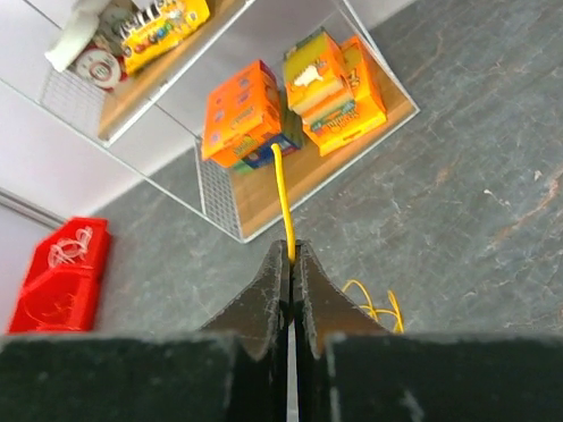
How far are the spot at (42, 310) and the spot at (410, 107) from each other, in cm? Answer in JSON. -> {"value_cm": 76.7}
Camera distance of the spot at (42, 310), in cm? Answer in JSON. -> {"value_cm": 86.6}
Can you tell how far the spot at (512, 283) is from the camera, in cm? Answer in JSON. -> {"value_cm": 38.2}
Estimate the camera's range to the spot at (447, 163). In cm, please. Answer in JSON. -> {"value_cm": 48.4}
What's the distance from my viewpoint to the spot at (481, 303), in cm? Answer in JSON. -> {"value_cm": 39.1}
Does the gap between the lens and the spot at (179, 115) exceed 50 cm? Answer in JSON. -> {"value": true}
